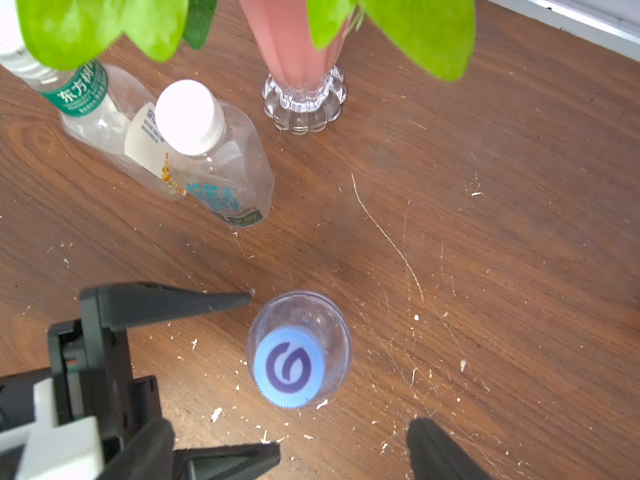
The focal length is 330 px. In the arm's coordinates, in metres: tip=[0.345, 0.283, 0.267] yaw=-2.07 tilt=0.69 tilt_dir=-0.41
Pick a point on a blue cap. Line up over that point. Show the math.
Blue cap: pixel (291, 359)
Spot straight below the gripper: (286, 400)
Gap right in the image ≈ 0.003 m
Gap up in the image ≈ 0.016 m
Image right, in the arm's axes = (cos(yaw), sin(yaw)) = (cos(-2.07), sin(-2.07)) = (-0.479, -0.878)
Image up, in the arm's axes = (-sin(yaw), cos(yaw)) = (0.878, -0.479)
Move = gap right × image right + gap up × image up = 0.003 × (-0.479, -0.878) + 0.016 × (0.878, -0.479) = (0.013, -0.010) m
New position = tip + move = (0.345, 0.283) + (0.013, -0.010) = (0.358, 0.273) m
Length of the move = √(0.013² + (-0.010)²) = 0.016 m
Already lined up (within 0.02 m)? 0.016 < 0.02, so yes
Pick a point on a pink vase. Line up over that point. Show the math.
Pink vase: pixel (304, 90)
Spot straight below the gripper: (286, 400)
Gap right in the image ≈ 0.012 m
Gap up in the image ≈ 0.242 m
Image right, in the arm's axes = (cos(yaw), sin(yaw)) = (cos(-2.07), sin(-2.07)) = (-0.479, -0.878)
Image up, in the arm's axes = (-sin(yaw), cos(yaw)) = (0.878, -0.479)
Move = gap right × image right + gap up × image up = 0.012 × (-0.479, -0.878) + 0.242 × (0.878, -0.479) = (0.207, -0.126) m
New position = tip + move = (0.345, 0.283) + (0.207, -0.126) = (0.552, 0.157) m
Length of the move = √(0.207² + (-0.126)²) = 0.242 m
Already lined up (within 0.02 m)? 0.242 ≥ 0.02, so no
